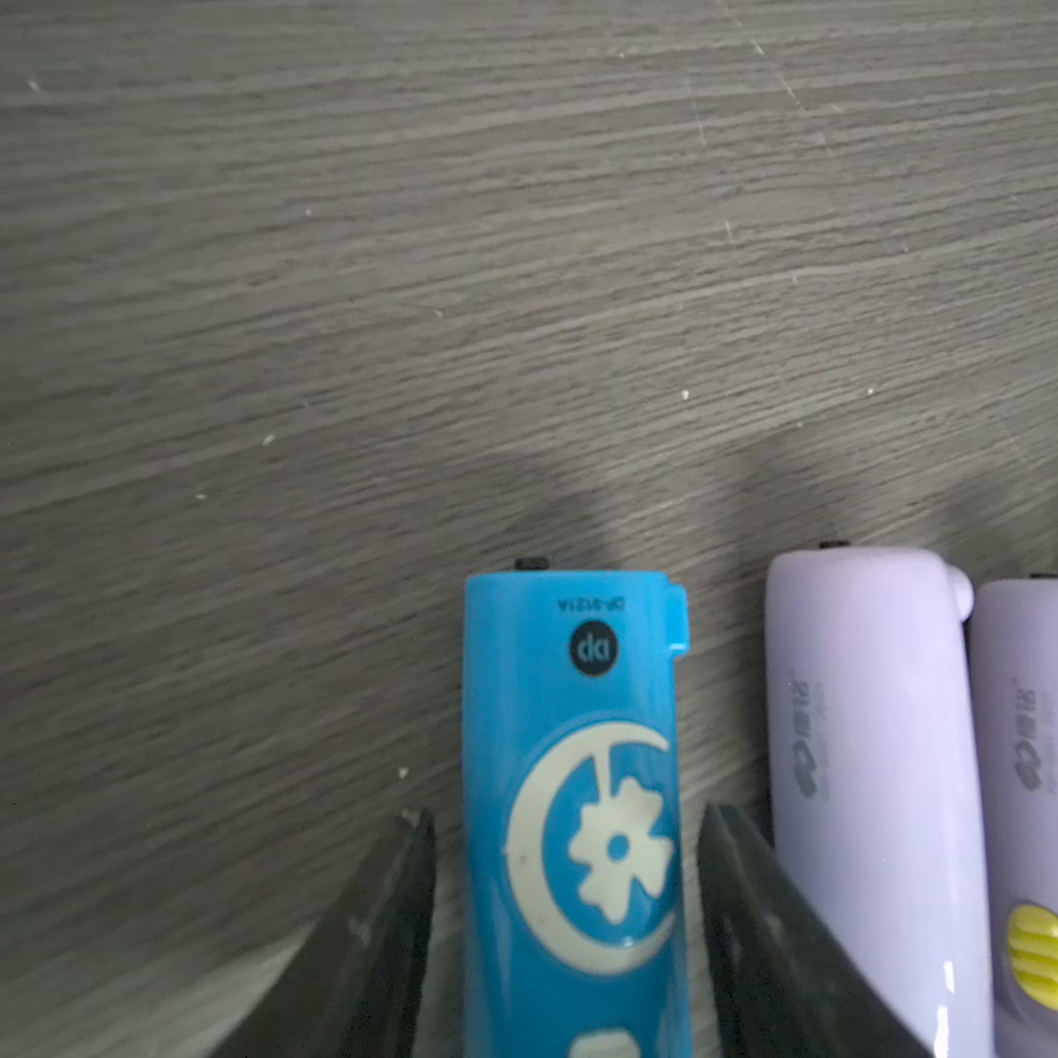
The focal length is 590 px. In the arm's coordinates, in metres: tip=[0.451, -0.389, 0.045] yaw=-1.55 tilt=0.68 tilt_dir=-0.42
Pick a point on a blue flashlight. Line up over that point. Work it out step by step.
Blue flashlight: pixel (570, 715)
Going straight down, the gripper lands at: (558, 842)
Offset right in the picture ≈ -0.005 m (measured in the arm's xy plane; from this camera angle, the point appears right of the landing spot)
Offset up in the picture ≈ 0.021 m
Picture right, in the arm's axes = (cos(yaw), sin(yaw)) = (cos(-1.55), sin(-1.55)) = (0.021, -1.000)
Picture up, in the arm's axes = (-sin(yaw), cos(yaw)) = (1.000, 0.021)
Move = offset right · picture right + offset up · picture up = -0.005 · (0.021, -1.000) + 0.021 · (1.000, 0.021) = (0.021, 0.005) m
Target = tip + move = (0.451, -0.389) + (0.021, 0.005) = (0.472, -0.384) m
Distance to move = √(0.021² + 0.005²) = 0.022 m
Lined up before the move (within 0.02 m)? 0.022 ≥ 0.02, so no
